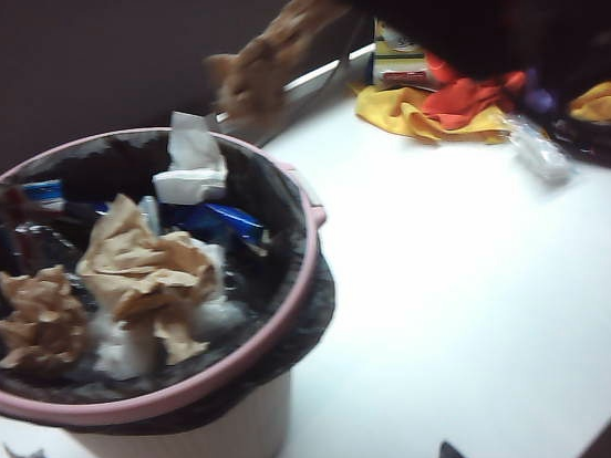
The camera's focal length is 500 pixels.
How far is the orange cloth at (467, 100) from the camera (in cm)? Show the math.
Physical span ≈ 16.5 cm
Edge pixels: (426, 114), (524, 81)
Span in the image = √((524 − 426)² + (114 − 81)²) = 103 px
Depth = focal length × physical span / span in the image = 500 × 16.5 / 103 = 80.1 cm
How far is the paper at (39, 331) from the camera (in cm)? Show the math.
Physical span ≈ 5.4 cm
Edge pixels: (33, 276), (44, 373)
Span in the image = √((44 − 33)² + (373 − 276)²) = 98 px
Depth = focal length × physical span / span in the image = 500 × 5.4 / 98 = 27.6 cm
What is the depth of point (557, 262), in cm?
63.4
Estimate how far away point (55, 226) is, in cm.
33.7
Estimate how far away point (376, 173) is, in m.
0.77
